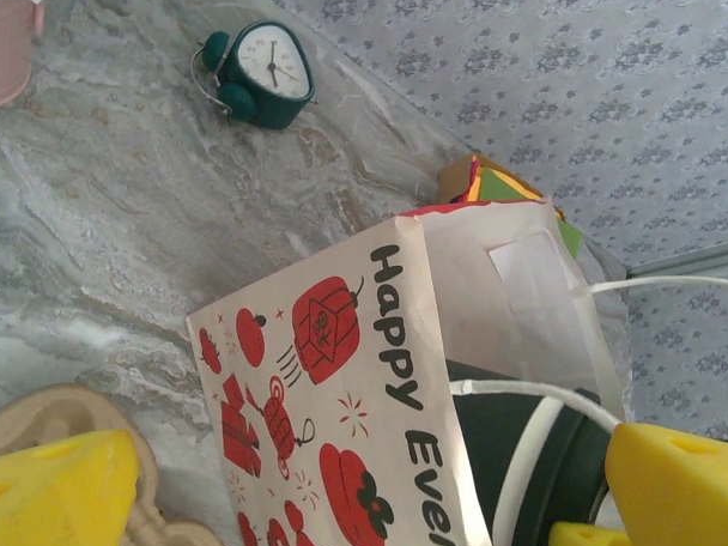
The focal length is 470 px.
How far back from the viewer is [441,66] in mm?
597

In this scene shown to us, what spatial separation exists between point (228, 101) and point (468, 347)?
0.30 m

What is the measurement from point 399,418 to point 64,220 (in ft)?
0.99

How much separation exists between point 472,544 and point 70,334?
0.992 feet

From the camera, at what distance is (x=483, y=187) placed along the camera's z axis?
59.0cm

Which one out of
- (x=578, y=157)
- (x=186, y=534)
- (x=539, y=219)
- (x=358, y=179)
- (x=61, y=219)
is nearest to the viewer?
(x=539, y=219)

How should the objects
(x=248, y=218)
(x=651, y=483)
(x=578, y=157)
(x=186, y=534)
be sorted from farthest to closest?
(x=578, y=157) > (x=248, y=218) > (x=186, y=534) > (x=651, y=483)

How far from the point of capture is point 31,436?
0.892 feet

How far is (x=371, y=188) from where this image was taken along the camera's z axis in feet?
1.80

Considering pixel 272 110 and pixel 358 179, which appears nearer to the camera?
pixel 272 110

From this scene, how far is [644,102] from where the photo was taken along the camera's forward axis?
592 millimetres

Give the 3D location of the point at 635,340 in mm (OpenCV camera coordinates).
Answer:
(537, 134, 924)

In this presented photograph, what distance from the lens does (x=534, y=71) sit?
1.904ft

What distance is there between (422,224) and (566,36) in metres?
0.47

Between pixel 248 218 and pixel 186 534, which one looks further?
pixel 248 218

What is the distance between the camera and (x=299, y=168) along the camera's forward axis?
49.2 cm

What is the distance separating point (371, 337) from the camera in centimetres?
20.3

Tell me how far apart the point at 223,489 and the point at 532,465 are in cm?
27.0

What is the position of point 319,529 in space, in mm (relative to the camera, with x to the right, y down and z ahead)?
(-25, 140, 254)

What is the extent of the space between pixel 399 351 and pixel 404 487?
2.22 inches

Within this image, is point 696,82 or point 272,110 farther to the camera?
point 696,82

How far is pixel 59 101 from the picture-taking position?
36.6 cm

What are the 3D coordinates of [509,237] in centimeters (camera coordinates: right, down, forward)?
(8.4, -2.0, 27.2)
